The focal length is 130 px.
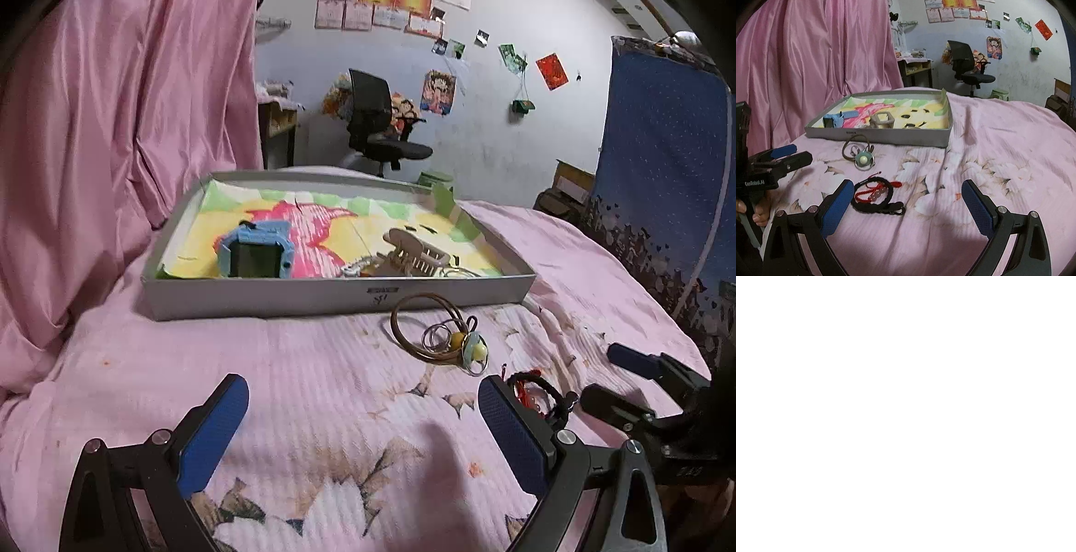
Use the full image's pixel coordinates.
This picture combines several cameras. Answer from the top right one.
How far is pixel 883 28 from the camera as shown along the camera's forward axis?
887 millimetres

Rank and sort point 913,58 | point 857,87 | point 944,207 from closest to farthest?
1. point 944,207
2. point 857,87
3. point 913,58

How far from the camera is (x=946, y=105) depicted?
1.041ft

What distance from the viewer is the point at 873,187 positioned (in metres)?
0.162

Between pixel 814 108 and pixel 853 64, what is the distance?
1.927 feet

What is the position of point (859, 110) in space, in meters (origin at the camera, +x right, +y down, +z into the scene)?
(-0.142, -0.086, 0.390)

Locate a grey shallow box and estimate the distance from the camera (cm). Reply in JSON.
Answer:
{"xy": [906, 139], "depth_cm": 22.7}

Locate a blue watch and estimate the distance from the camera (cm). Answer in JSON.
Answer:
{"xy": [834, 120], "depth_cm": 27.1}

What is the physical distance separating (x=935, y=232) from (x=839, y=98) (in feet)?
3.117

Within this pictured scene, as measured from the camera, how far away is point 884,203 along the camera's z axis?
13.7 cm

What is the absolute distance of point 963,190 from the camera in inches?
3.98

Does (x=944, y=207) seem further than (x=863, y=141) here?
No

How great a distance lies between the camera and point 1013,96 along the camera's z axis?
1557 millimetres

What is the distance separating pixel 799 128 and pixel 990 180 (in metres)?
0.637

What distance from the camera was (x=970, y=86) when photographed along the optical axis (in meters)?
1.808

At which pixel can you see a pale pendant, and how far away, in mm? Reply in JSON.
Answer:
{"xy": [862, 156], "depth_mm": 190}

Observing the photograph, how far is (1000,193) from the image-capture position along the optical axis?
0.404ft

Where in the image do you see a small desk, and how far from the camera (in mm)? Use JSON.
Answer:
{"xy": [916, 68], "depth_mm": 1395}

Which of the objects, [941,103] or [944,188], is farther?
[941,103]

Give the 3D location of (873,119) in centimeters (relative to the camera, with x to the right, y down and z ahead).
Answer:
(-6.3, -3.6, 25.2)

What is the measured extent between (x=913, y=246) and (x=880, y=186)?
0.089 meters

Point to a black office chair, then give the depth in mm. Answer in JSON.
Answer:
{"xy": [969, 66], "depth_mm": 1505}
